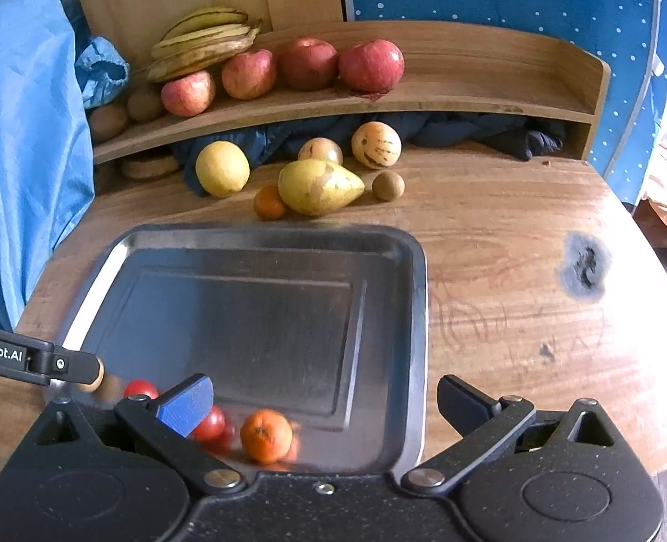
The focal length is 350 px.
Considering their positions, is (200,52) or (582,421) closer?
(582,421)

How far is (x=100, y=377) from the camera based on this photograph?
0.216 m

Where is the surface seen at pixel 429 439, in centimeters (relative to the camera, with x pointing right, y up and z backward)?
(5.7, -9.7, -17.9)

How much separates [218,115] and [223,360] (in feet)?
0.900

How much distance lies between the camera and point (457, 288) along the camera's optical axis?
0.807 ft

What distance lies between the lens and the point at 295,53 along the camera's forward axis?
0.322 metres

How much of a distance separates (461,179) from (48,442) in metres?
0.366

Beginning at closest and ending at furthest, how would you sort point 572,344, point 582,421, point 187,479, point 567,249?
point 187,479 → point 582,421 → point 572,344 → point 567,249

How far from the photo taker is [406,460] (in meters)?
0.161

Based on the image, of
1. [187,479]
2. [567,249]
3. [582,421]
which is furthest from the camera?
[567,249]

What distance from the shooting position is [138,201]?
37.7 cm

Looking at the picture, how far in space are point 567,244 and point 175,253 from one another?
36.1cm

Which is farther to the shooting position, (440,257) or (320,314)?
(440,257)

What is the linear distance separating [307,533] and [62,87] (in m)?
0.493

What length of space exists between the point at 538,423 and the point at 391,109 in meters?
0.326

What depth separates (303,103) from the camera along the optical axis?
336mm

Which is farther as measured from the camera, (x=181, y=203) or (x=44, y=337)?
(x=181, y=203)

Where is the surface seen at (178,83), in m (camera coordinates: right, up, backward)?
(-0.169, 0.212, -0.318)

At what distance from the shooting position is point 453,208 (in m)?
0.303

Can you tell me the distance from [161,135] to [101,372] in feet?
0.881

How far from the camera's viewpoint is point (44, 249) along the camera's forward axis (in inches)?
12.10

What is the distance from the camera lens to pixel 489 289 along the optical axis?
0.793ft

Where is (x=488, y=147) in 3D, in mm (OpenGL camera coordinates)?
(185, 150, -368)
